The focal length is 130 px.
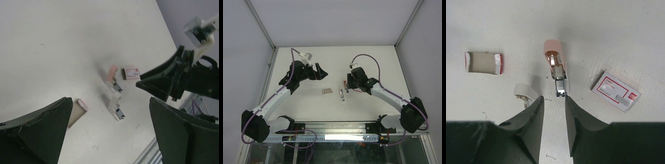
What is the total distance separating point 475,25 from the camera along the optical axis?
0.806 ft

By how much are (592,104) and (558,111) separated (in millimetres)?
62

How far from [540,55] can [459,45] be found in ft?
0.541

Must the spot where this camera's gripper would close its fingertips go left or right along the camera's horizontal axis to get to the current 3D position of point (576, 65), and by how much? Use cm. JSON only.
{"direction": "right", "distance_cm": 3.6}

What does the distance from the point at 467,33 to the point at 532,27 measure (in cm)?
13.0

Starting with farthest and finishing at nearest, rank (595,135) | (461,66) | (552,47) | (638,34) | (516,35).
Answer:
(461,66)
(516,35)
(638,34)
(552,47)
(595,135)

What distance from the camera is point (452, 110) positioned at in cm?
28.7

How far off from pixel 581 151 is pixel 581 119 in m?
0.021

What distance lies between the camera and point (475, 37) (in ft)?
0.819

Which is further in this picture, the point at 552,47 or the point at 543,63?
the point at 543,63

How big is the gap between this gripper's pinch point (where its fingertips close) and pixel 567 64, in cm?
9.5

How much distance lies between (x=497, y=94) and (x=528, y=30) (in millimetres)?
137

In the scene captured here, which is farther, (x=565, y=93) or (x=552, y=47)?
(x=565, y=93)

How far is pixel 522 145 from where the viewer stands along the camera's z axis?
0.056 m

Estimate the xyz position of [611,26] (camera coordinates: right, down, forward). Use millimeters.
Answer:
(88, -89, 208)

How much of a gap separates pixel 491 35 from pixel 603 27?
197 mm

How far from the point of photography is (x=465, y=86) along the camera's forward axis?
0.891ft

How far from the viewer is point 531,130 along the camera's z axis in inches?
2.75

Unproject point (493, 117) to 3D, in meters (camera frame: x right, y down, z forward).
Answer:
(-0.127, 0.070, 0.272)

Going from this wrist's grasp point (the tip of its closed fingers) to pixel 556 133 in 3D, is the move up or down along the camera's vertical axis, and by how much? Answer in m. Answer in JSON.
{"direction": "down", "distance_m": 0.080}

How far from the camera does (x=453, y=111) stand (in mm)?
287

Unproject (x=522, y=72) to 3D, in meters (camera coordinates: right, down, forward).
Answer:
(-0.062, -0.020, 0.246)

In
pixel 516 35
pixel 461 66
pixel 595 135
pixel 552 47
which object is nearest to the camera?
pixel 595 135

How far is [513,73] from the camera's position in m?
0.249

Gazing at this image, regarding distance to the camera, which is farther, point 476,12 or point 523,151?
point 476,12

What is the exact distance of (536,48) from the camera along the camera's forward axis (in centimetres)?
23.4

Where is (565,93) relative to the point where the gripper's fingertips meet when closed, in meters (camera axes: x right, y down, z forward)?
(0.017, 0.000, 0.077)
